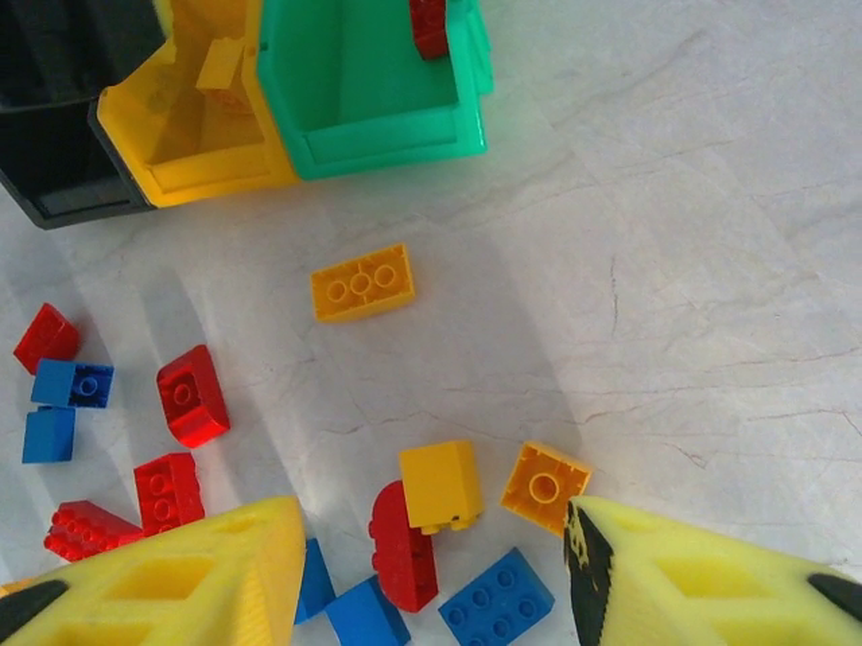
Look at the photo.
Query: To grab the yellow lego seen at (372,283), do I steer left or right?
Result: Left.
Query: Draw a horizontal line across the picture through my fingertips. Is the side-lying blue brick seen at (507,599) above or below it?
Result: Below.
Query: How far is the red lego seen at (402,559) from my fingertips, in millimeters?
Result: About 191 millimeters.
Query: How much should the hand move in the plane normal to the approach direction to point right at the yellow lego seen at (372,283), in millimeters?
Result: Left by 33 millimeters; down by 44 millimeters.
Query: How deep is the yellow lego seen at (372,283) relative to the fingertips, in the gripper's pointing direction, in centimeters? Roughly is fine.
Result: About 22 centimeters.
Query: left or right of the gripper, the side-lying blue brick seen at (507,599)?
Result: Right.
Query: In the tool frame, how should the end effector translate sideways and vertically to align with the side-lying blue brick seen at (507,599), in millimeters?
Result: Right by 38 millimeters; down by 159 millimeters.
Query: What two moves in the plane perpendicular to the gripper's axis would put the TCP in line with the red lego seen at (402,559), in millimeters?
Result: Left by 13 millimeters; down by 150 millimeters.
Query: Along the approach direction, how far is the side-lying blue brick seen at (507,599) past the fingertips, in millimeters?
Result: About 102 millimeters.
